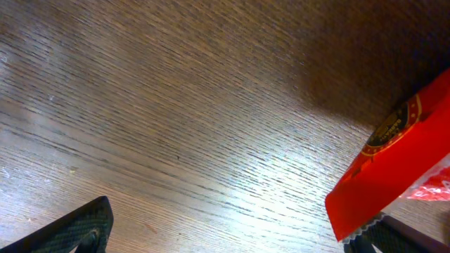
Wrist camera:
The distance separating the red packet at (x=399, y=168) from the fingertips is 6.4cm.
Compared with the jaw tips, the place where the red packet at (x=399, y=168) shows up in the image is higher.
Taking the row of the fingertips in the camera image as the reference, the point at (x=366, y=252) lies below it.
